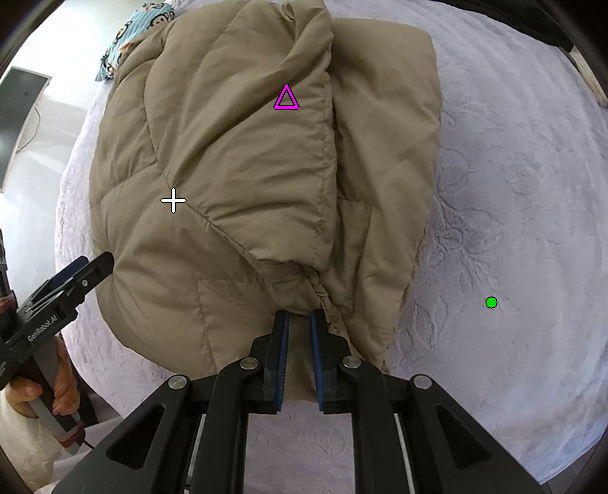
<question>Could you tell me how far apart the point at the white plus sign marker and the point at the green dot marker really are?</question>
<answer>I'd say 0.199 metres.</answer>
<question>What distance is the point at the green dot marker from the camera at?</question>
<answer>Looks like 0.113 metres.</answer>
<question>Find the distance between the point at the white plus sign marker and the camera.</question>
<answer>It's roughly 0.096 metres from the lens.</answer>
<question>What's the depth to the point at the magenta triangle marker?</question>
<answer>0.075 metres.</answer>
